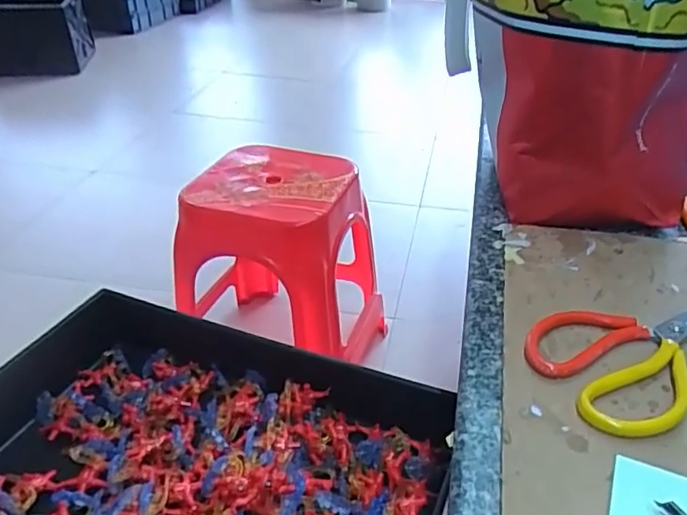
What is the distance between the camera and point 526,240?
531 millimetres

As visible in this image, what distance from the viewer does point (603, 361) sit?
0.402 meters

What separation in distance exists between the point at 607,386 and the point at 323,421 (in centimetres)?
33.5

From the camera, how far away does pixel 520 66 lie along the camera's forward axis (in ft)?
1.682

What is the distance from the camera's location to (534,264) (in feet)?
1.642

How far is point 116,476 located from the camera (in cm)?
60.7

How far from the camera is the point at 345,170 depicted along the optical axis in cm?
128.6

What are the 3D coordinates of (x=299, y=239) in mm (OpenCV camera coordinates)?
(-79, -35, 1101)

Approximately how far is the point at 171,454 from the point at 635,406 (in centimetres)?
45.5

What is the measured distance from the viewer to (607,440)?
346 mm

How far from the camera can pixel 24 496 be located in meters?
0.604

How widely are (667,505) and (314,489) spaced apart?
0.343 metres

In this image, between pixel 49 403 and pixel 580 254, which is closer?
pixel 580 254

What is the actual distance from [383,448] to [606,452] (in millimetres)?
302

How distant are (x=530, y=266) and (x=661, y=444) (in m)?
0.194

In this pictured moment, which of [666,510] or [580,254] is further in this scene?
[580,254]

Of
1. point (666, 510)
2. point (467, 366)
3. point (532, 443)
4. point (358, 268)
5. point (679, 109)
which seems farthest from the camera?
point (358, 268)

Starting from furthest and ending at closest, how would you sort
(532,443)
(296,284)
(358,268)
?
(358,268), (296,284), (532,443)

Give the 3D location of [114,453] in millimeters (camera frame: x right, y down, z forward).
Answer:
(-229, 197, 629)

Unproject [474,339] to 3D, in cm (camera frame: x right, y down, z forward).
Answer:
(10.0, 6.2, 43.5)

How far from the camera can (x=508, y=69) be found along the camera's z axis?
539 mm

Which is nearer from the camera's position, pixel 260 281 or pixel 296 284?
pixel 296 284

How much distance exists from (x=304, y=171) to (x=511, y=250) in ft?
2.562
